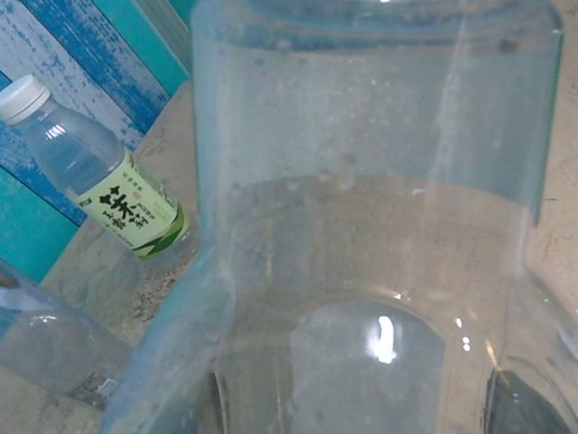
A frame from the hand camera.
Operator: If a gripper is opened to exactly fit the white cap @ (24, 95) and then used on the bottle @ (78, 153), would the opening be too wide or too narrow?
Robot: Too narrow
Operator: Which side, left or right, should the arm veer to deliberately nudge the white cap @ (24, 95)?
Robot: Left
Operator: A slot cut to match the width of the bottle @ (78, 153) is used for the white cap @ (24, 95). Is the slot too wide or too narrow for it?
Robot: Too wide
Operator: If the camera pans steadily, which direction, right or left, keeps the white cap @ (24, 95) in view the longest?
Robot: Left
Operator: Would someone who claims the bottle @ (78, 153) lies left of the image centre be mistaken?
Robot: No
